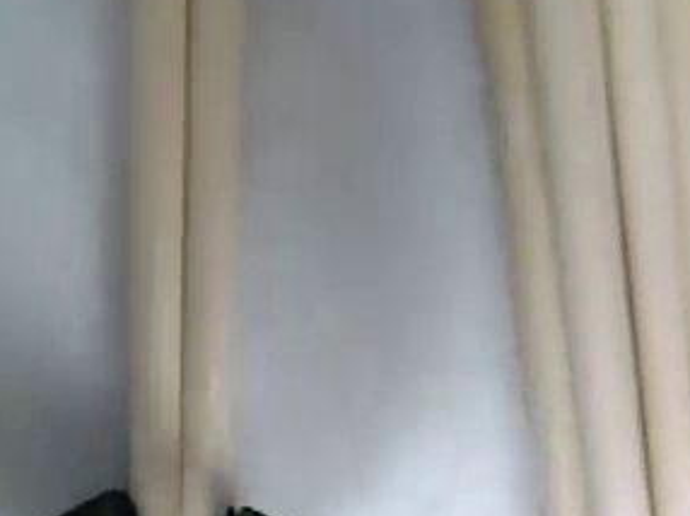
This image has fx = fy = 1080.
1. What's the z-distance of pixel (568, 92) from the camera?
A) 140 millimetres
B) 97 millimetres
A)
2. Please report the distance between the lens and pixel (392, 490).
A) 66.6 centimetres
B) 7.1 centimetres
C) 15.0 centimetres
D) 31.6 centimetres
C)
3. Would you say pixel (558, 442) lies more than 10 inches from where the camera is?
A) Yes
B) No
B)
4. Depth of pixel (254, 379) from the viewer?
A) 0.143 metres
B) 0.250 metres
A)
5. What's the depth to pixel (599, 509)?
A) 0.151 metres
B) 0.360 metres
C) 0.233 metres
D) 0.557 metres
A)
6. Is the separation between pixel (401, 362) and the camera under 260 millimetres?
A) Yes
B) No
A)
